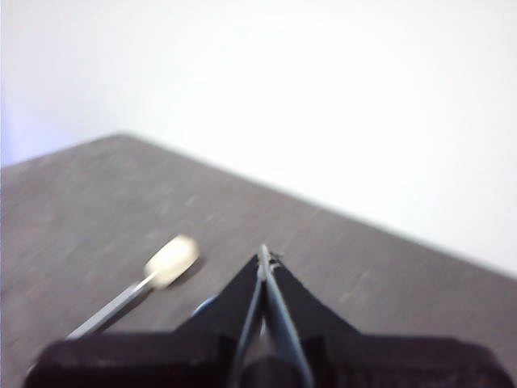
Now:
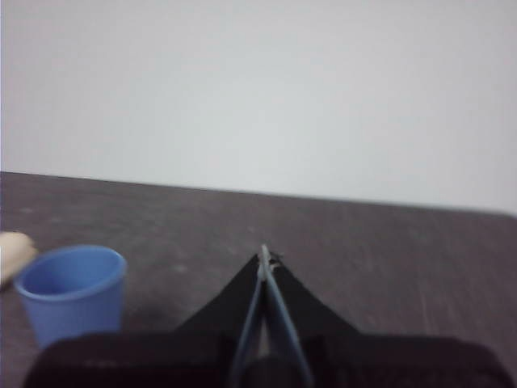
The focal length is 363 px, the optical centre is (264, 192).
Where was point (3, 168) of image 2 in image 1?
[174, 149]
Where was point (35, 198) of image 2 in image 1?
[196, 189]
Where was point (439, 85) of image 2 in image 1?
out of view
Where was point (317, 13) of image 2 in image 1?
[495, 77]
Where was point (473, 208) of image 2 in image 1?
out of view
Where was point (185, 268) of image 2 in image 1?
hidden
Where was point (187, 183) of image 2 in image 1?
[317, 201]
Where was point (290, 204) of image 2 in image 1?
[410, 252]
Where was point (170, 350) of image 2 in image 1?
on the gripper
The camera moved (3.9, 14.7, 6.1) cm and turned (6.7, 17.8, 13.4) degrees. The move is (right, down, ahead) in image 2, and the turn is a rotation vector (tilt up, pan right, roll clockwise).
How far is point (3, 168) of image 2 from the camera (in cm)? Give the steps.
Match in image 1: (174, 149)
Lens distortion: small
Without the rotation = (174, 149) rotated by (-6.7, -17.8, -13.4) degrees = (37, 228)
Shift in y = 228 − 168 = 60 px
Pixels from centre = 228 − 192 = 36 px
Depth = (focal length × move down − pixels from centre × move ahead) ÷ shift = (363 × 14.7 − 36 × 6.1) ÷ 60 = (5336.1 − 219.6) ÷ 60 = 5116.5 ÷ 60 = 85.3 cm
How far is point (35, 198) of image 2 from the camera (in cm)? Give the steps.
Match in image 1: (196, 189)
Lens distortion: small
Without the rotation = (196, 189) rotated by (-6.7, -17.8, -13.4) degrees = (74, 266)
Shift in y = 266 − 198 = 68 px
Pixels from centre = 266 − 192 = 74 px
Depth = (focal length × move down − pixels from centre × move ahead) ÷ shift = (363 × 14.7 − 74 × 6.1) ÷ 68 = (5336.1 − 451.4) ÷ 68 = 4884.7 ÷ 68 = 71.8 cm
